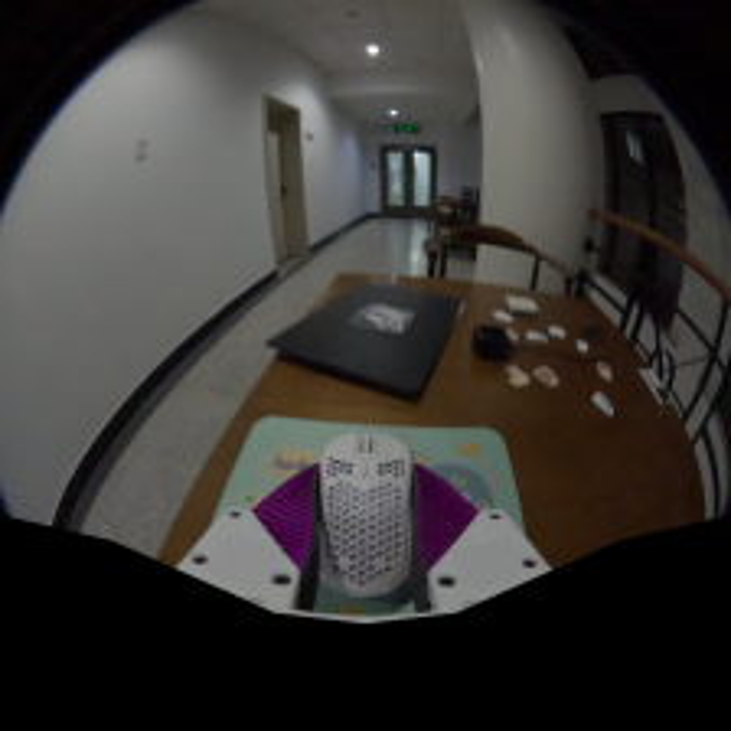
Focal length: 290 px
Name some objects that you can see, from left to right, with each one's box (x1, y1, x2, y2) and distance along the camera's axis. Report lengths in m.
- green mouse pad: [215, 418, 525, 617]; 0.248 m
- black laptop: [268, 284, 463, 398]; 0.414 m
- glass double door: [382, 147, 437, 219]; 5.461 m
- wooden chair: [441, 225, 578, 297]; 1.138 m
- small black box: [473, 326, 512, 359]; 0.371 m
- small sticker: [506, 366, 532, 388]; 0.356 m
- small sticker: [532, 366, 558, 388]; 0.354 m
- small sticker: [591, 392, 614, 418]; 0.300 m

